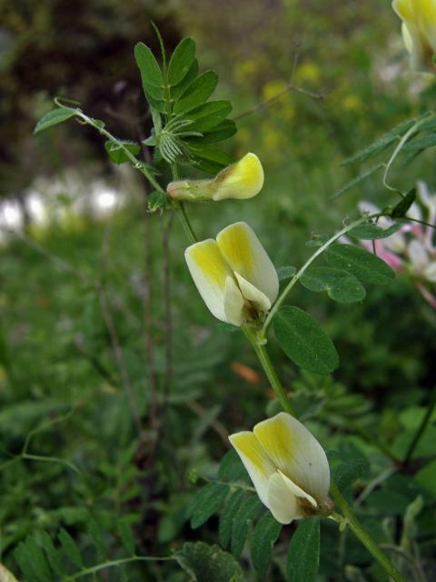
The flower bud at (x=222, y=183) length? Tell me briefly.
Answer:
It measures roughly 0.9 inches.
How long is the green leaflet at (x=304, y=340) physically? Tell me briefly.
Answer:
That's around 0.8 inches.
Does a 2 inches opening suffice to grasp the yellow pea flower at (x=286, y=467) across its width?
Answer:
Yes
